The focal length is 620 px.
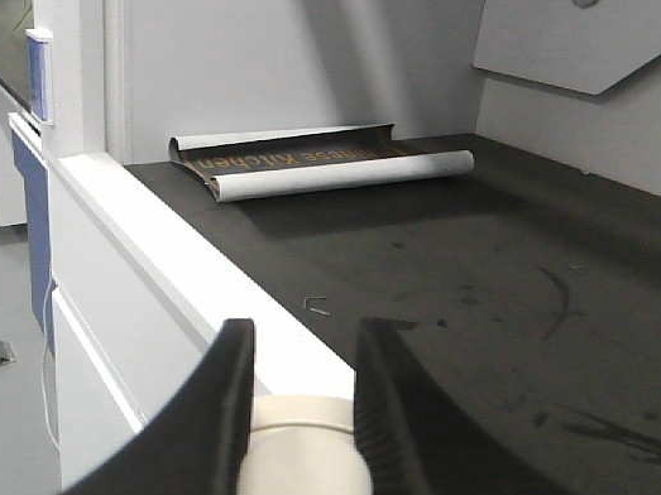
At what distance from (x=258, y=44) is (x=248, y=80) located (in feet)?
0.173

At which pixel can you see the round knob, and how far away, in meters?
[307, 474], 0.095 meters

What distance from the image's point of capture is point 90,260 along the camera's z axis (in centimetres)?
77.3

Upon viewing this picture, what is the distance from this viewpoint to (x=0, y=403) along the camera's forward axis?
5.443 ft

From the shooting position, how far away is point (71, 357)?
91.9 cm

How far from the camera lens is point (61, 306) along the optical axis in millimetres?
919

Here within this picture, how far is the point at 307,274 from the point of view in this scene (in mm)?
612

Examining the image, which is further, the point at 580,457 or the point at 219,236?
the point at 219,236

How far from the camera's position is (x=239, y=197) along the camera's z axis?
750mm

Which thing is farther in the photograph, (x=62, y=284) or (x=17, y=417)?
(x=17, y=417)

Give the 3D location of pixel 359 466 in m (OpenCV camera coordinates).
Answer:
(0.004, 0.033, 0.098)

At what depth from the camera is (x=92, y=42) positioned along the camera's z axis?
29.58 inches

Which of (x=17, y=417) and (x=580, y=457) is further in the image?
(x=17, y=417)

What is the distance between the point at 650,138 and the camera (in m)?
0.978

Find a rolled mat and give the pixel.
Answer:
(319, 162)

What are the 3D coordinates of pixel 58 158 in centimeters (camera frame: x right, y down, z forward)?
(-35.3, -11.6, 80.0)

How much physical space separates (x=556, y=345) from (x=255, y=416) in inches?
19.38

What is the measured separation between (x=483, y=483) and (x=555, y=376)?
467mm

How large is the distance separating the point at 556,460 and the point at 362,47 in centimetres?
75.4
